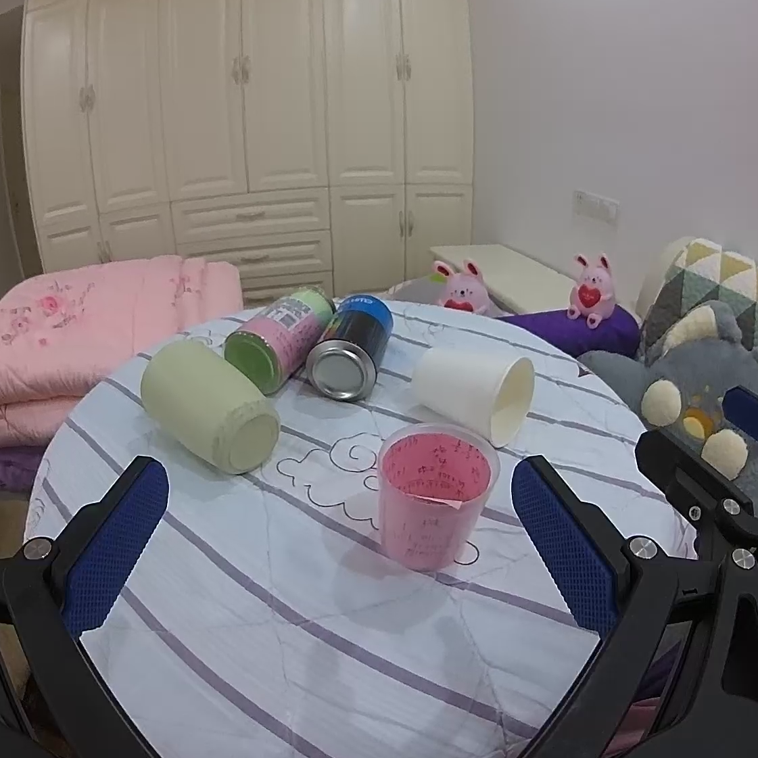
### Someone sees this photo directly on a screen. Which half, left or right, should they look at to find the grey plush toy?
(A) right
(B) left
A

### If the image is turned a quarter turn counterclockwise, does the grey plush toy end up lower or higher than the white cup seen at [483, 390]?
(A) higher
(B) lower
A

